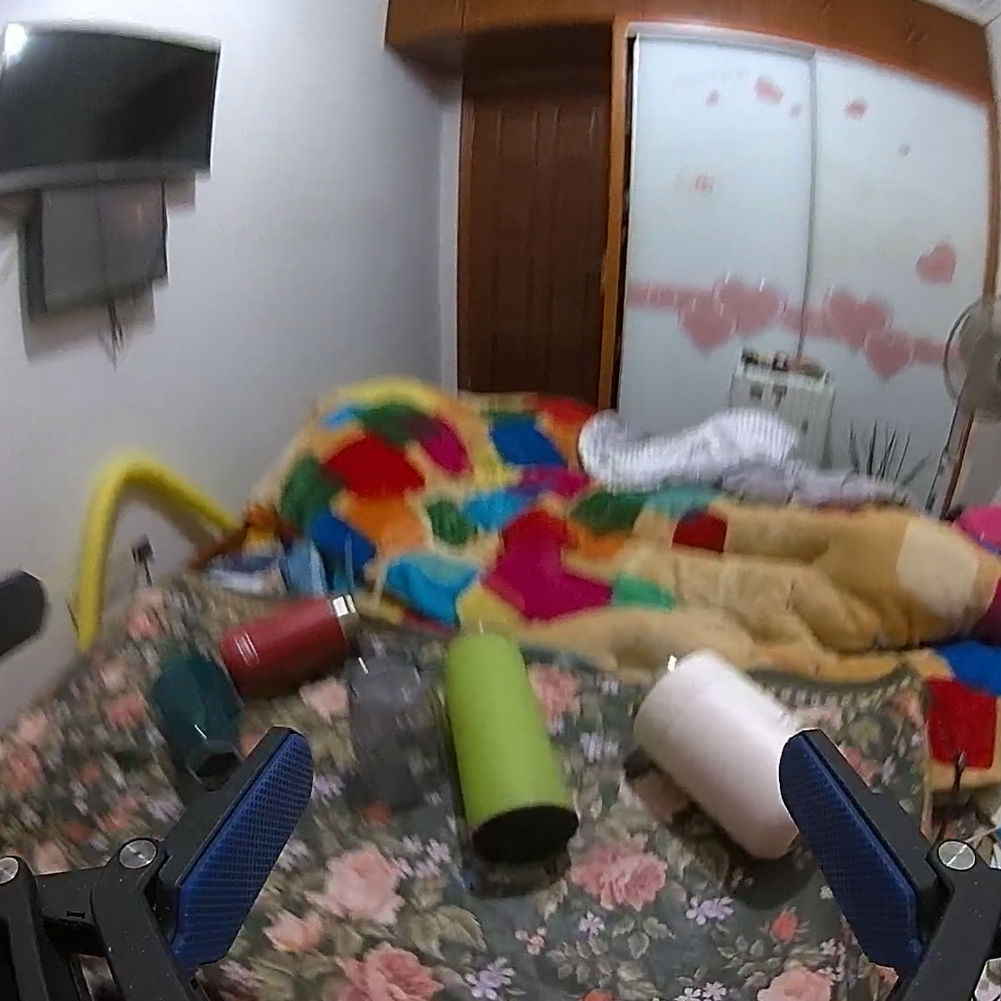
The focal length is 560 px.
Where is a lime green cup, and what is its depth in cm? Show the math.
Position in the image: (504, 742)
Opposite edges: (454, 762), (549, 734)
Span in the image = sqrt((549 - 454)^2 + (762 - 734)^2) = 99 px
True span ≈ 6.2 cm
Depth = focal length * true span / span in the image = 560 * 6.2 / 99 = 35.1 cm
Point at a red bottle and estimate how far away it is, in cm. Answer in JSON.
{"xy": [288, 647], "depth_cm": 42.9}
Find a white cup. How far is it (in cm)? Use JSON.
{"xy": [715, 749], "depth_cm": 31.1}
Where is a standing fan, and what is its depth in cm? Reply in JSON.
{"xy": [990, 363], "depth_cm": 117.7}
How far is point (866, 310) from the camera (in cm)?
166.0
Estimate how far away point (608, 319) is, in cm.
197.1
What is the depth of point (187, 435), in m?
1.333
